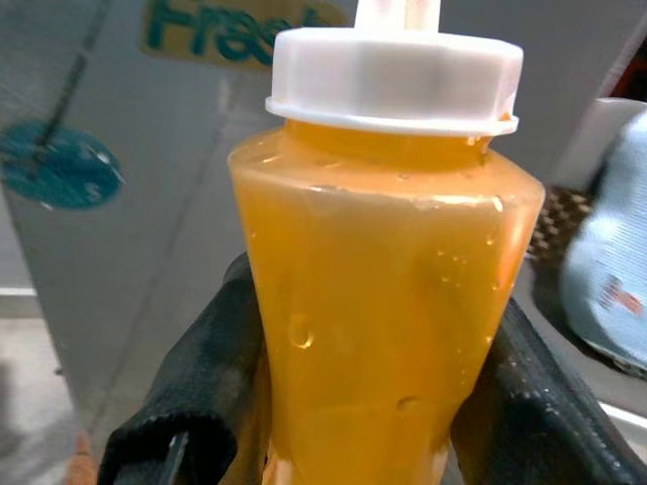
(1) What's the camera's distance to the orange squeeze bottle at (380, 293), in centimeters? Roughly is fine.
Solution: 5 centimeters.
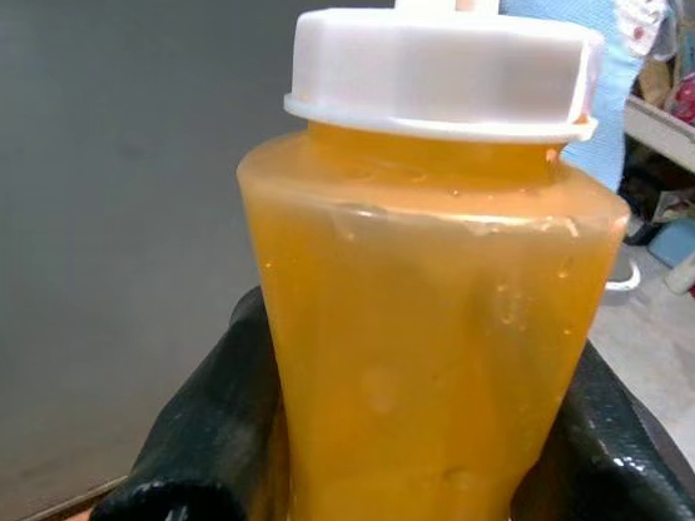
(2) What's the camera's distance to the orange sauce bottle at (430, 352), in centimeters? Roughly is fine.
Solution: 6 centimeters.
